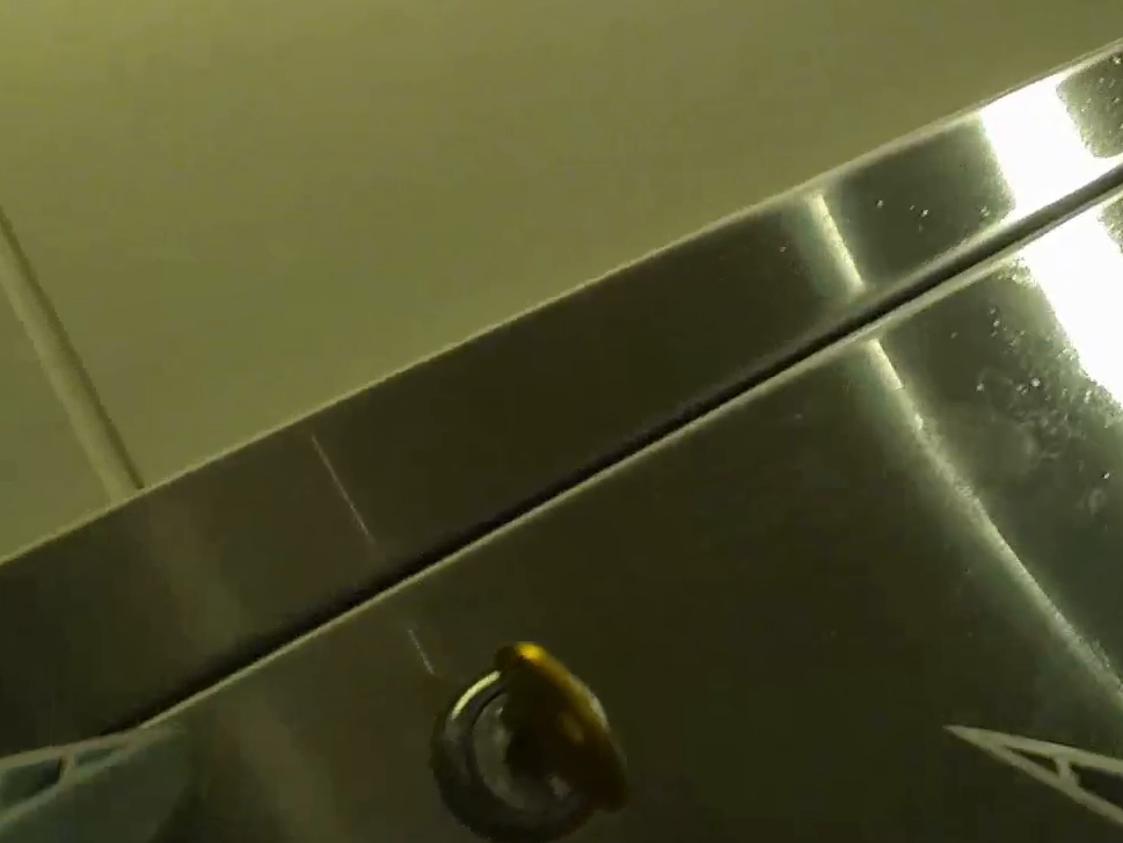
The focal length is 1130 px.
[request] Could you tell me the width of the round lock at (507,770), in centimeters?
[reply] 2.3 centimeters
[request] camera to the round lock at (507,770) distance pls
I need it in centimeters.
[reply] 13.9 centimeters
